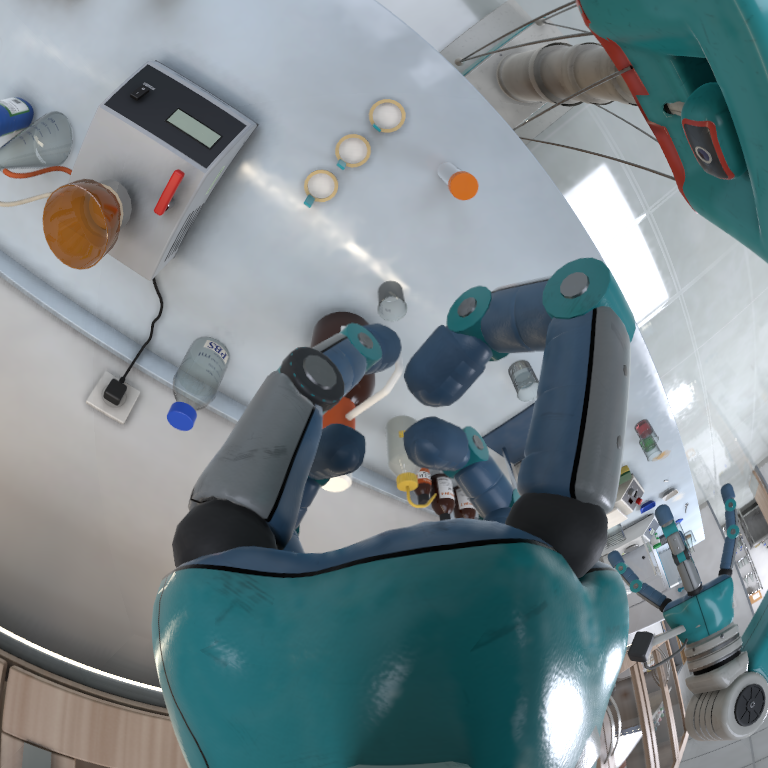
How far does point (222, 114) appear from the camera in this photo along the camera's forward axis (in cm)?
35.8

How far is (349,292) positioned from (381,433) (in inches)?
14.63

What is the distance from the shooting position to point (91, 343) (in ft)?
1.869

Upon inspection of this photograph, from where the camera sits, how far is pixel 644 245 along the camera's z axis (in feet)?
4.637

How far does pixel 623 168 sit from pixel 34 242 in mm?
1968

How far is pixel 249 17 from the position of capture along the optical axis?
0.964 feet

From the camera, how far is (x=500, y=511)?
111 millimetres

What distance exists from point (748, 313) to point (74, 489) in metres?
3.341

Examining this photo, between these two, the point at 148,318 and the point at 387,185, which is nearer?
the point at 387,185

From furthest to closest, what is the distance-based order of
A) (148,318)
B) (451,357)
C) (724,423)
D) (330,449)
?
(724,423) > (148,318) > (330,449) > (451,357)

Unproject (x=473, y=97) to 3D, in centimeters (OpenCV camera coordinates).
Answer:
(12.4, -39.6, 39.4)

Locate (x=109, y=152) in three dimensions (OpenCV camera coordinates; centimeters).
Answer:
(-35.5, -30.0, 31.9)

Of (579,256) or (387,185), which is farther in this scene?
(579,256)

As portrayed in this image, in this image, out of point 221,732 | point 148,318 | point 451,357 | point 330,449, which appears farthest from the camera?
point 148,318

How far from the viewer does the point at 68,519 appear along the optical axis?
38.7 cm

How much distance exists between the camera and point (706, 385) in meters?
2.123

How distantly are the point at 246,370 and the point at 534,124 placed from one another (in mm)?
1213

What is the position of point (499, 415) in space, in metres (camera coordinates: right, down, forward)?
(0.270, 0.074, 0.836)

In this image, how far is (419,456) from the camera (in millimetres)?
105

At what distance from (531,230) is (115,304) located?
0.771 metres

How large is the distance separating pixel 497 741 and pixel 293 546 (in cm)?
9.2

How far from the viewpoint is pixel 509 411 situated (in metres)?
0.829
